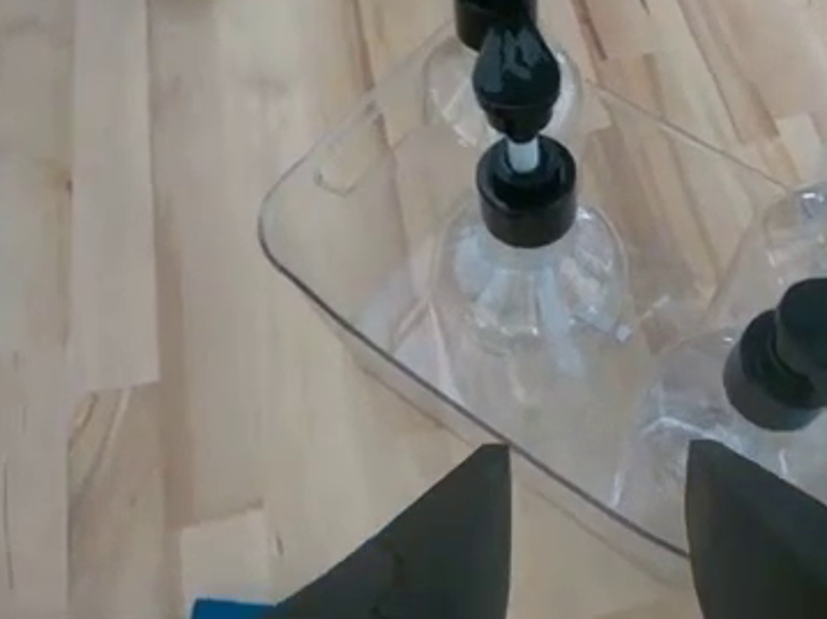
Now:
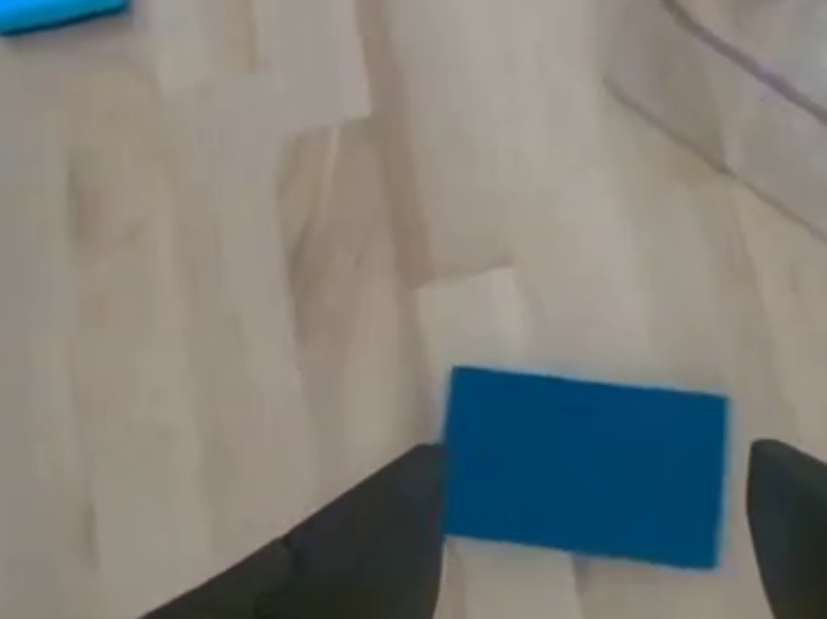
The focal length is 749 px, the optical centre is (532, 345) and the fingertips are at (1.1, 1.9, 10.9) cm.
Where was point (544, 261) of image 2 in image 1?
[290, 503]
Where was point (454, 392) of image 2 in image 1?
out of view
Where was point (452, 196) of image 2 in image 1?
[219, 449]
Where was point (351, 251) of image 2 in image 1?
[127, 494]
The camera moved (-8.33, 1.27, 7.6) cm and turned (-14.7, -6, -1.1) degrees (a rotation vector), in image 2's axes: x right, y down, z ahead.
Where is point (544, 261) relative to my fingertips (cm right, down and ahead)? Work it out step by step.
Same point in image 1: (290, 503)
Lens distortion: small
Without the rotation = (290, 503) rotated by (14.7, 6, 1.1) degrees = (377, 303)
Parallax in x = 377 - 544 = -167 px
Pixels from centre = 377 - 532 = -155 px
Depth = (focal length * move right - pixels from centre * move ahead) / parallax = (749 * (-8.33) - (-155) * 7.6) / (-167) = (-6239.17 - (-1178)) / (-167) = -5061.17 / (-167) = 30.3 cm
Right of the camera = (x - centre x) * depth / focal length = (544 - 532) * 30.3 / 749 = 0.5 cm
Down from the camera = (y - centre y) * depth / focal length = (261 - 345) * 30.3 / 749 = -3.4 cm
Offset = (right, down, depth) - fingertips = (0.5, -3.4, 30.3) - (1.1, 1.9, 10.9) = (-0.6, -5.3, 19.4) cm
Between the fingers? no
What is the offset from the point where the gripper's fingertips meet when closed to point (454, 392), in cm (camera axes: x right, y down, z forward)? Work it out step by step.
Same point in image 1: out of view, so can't triangulate
Depth by eye ~ 28.3 cm
Right of the camera = (x - centre x) * depth / focal length = (454 - 532) * 28.3 / 749 = -2.9 cm
Down from the camera = (y - centre y) * depth / focal length = (392 - 345) * 28.3 / 749 = 1.8 cm
Offset = (right, down, depth) - fingertips = (-2.9, 1.8, 28.3) - (1.1, 1.9, 10.9) = (-4.0, -0.1, 17.4) cm
Between the fingers? no
